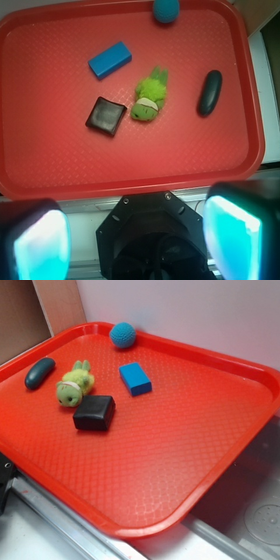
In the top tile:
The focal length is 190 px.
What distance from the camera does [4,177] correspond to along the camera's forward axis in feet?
0.876

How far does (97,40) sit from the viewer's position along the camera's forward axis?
0.295 metres

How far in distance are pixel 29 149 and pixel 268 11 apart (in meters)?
0.385

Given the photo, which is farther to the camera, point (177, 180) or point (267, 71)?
point (267, 71)

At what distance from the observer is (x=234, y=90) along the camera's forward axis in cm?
29.7

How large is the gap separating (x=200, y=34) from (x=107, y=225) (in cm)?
32.0

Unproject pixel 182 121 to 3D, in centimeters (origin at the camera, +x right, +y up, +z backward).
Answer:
(6.4, 2.8, -28.9)

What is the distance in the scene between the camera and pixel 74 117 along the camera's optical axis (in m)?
0.284

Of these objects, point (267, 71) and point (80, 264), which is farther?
point (267, 71)

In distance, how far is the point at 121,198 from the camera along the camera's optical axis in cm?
26.0

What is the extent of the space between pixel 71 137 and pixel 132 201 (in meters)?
0.128

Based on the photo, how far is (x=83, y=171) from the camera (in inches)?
10.95

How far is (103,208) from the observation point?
0.908 ft

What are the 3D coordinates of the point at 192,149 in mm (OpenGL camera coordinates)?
(77, -13, -286)

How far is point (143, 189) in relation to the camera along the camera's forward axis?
0.865 feet

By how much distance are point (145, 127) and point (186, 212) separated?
0.432 ft

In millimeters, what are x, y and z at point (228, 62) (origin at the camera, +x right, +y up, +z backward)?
(141, 123, -301)

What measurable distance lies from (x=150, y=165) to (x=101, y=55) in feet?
0.576

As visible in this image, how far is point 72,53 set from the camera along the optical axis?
0.959 ft

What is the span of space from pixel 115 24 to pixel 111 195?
0.858 feet
